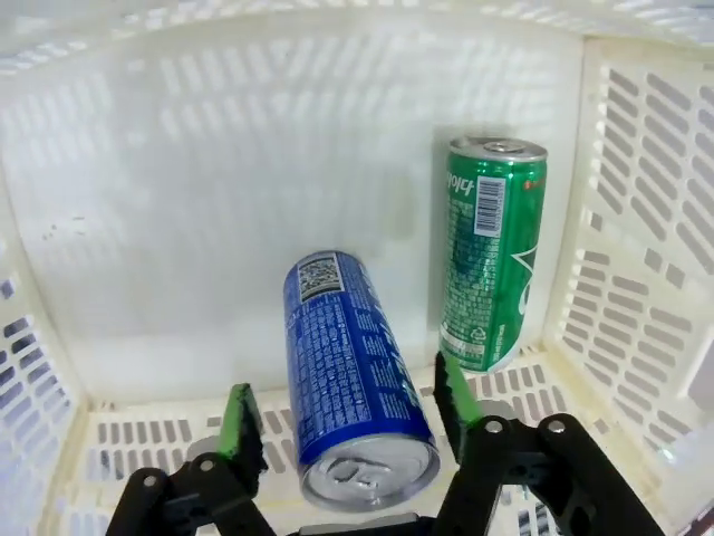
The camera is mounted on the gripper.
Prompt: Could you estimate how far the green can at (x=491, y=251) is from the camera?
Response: Estimated at 19.1cm.

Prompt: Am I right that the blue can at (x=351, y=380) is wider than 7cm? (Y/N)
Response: N.

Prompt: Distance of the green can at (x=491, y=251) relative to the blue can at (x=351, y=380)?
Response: Around 9.7cm.

